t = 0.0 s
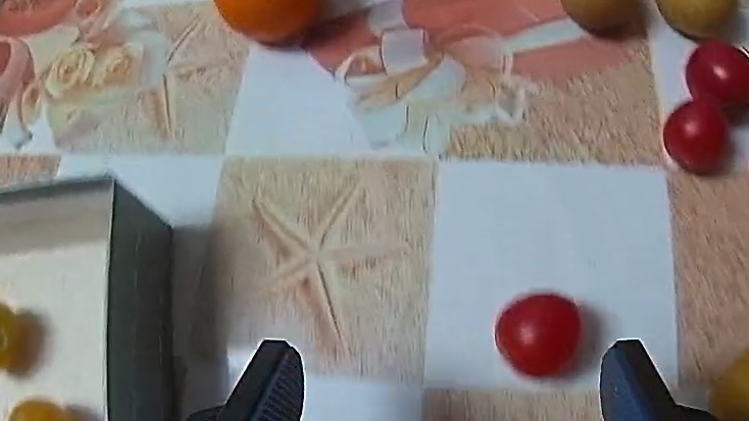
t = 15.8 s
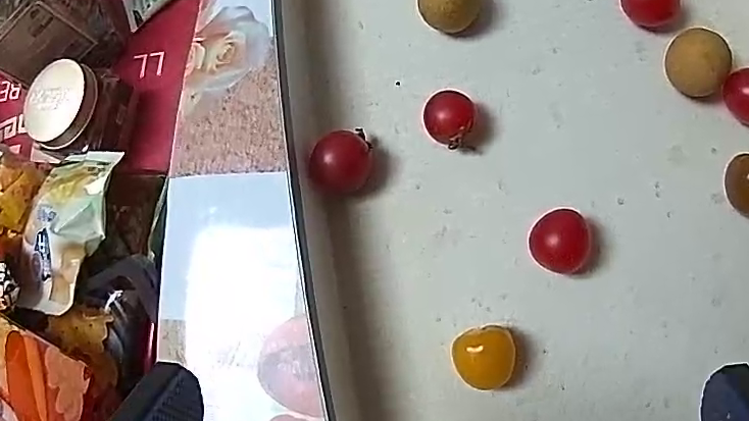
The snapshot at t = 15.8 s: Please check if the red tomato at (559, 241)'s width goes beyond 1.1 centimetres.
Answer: Yes
